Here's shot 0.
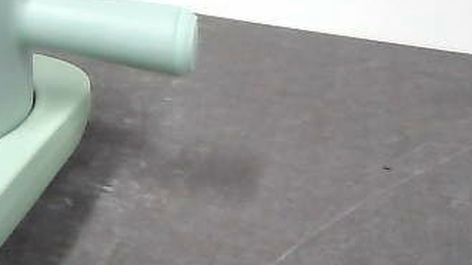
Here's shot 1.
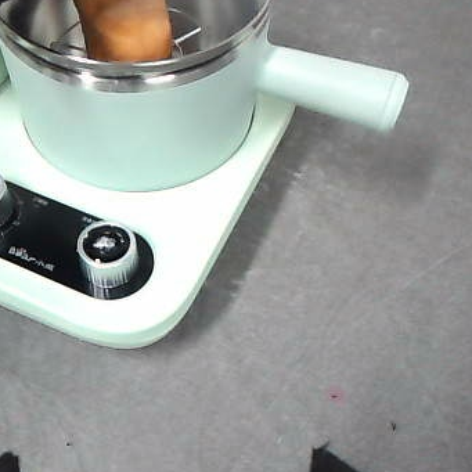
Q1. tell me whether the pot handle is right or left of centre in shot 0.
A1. left

